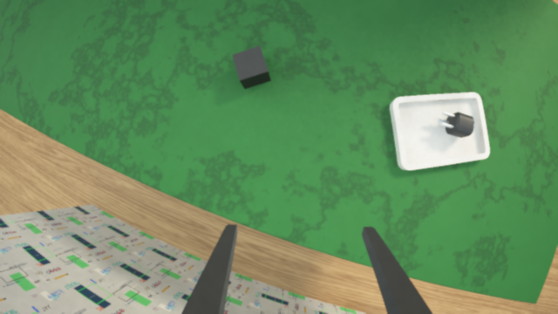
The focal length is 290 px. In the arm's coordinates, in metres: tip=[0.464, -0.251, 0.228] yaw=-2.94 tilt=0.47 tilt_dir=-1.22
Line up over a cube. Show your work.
Cube: at (251, 67)
Where the gripper would land: (297, 192)
Offset right in the image ~ -0.051 m
Offset up in the image ~ 0.129 m
Image right, in the arm's axes = (cos(yaw), sin(yaw)) = (cos(-2.94), sin(-2.94)) = (-0.980, -0.200)
Image up, in the arm's axes = (-sin(yaw), cos(yaw)) = (0.200, -0.980)
Move = offset right * image right + offset up * image up = -0.051 * (-0.980, -0.200) + 0.129 * (0.200, -0.980) = (0.076, -0.116) m
Goal = tip + move = (0.464, -0.251) + (0.076, -0.116) = (0.540, -0.367) m
Distance to move = sqrt(0.076**2 + (-0.116)**2) = 0.139 m
Lined up already (within 0.02 m)? 0.139 >= 0.02, so no
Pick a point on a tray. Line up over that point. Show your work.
Tray: at (432, 139)
Where the gripper would land: (297, 192)
Offset right in the image ~ 0.156 m
Offset up in the image ~ 0.063 m
Image right, in the arm's axes = (cos(yaw), sin(yaw)) = (cos(-2.94), sin(-2.94)) = (-0.980, -0.200)
Image up, in the arm's axes = (-sin(yaw), cos(yaw)) = (0.200, -0.980)
Move = offset right * image right + offset up * image up = 0.156 * (-0.980, -0.200) + 0.063 * (0.200, -0.980) = (-0.140, -0.093) m
Goal = tip + move = (0.464, -0.251) + (-0.140, -0.093) = (0.324, -0.344) m
Distance to move = sqrt((-0.140)**2 + (-0.093)**2) = 0.168 m
Lined up already (within 0.02 m)? 0.168 >= 0.02, so no
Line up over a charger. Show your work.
Charger: at (458, 124)
Where the gripper would land: (297, 192)
Offset right in the image ~ 0.174 m
Offset up in the image ~ 0.077 m
Image right, in the arm's axes = (cos(yaw), sin(yaw)) = (cos(-2.94), sin(-2.94)) = (-0.980, -0.200)
Image up, in the arm's axes = (-sin(yaw), cos(yaw)) = (0.200, -0.980)
Move = offset right * image right + offset up * image up = 0.174 * (-0.980, -0.200) + 0.077 * (0.200, -0.980) = (-0.155, -0.110) m
Goal = tip + move = (0.464, -0.251) + (-0.155, -0.110) = (0.309, -0.361) m
Distance to move = sqrt((-0.155)**2 + (-0.110)**2) = 0.190 m
Lined up already (within 0.02 m)? 0.190 >= 0.02, so no
